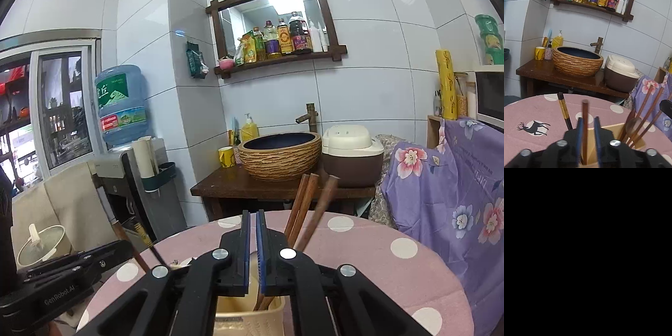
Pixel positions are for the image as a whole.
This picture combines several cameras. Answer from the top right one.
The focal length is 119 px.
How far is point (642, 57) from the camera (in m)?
1.13
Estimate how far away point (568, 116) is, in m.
0.17
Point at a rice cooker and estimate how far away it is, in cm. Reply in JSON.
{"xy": [620, 72], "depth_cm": 68.8}
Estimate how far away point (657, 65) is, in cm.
117.2
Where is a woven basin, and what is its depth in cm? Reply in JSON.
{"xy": [577, 61], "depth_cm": 71.2}
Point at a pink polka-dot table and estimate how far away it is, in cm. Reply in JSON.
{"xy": [511, 130], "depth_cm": 30.3}
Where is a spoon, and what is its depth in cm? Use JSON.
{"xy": [632, 125], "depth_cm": 22.4}
